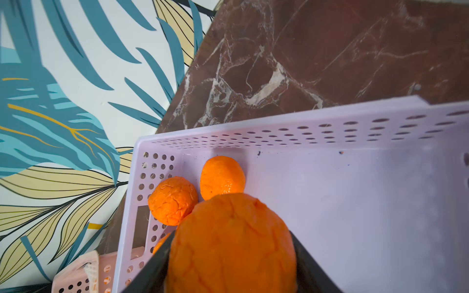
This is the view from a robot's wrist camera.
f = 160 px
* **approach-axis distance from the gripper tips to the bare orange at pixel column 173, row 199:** 10.3 cm
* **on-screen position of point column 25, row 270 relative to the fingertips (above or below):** below
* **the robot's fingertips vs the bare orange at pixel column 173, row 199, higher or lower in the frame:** lower
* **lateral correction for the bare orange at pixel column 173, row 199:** left
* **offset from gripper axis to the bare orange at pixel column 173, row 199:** left: 7.7 cm, down: 7.2 cm
